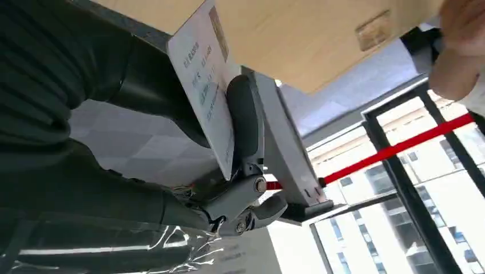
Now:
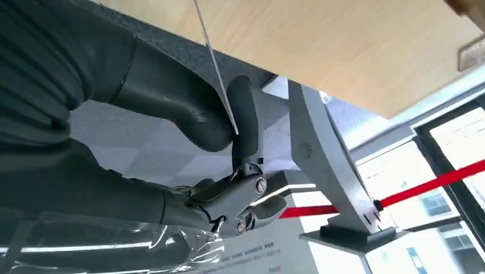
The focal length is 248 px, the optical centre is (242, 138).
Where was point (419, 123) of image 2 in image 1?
[368, 109]
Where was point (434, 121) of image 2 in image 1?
[380, 108]
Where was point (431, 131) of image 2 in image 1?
[377, 117]
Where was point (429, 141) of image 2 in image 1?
[376, 126]
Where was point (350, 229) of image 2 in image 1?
[293, 202]
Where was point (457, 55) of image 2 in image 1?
[356, 34]
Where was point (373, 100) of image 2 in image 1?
[289, 74]
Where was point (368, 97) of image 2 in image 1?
[283, 71]
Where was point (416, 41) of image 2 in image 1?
[312, 17]
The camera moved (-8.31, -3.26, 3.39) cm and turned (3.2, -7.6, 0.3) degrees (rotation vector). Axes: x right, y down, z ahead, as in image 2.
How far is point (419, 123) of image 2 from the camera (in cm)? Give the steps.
Match in image 1: (368, 109)
Lens distortion: small
With the camera's turn undone = (368, 109) rotated by (-3.2, 7.6, -0.3) degrees = (412, 120)
Parallax in x = 412 - 419 = -7 px, too small to triangulate
Depth ≈ 296.1 cm
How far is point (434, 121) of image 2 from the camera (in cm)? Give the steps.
Match in image 1: (380, 108)
Lens distortion: small
With the camera's turn undone = (380, 108) rotated by (-3.2, 7.6, -0.3) degrees = (426, 119)
Parallax in x = 426 - 434 = -8 px, too small to triangulate
Depth ≈ 292.9 cm
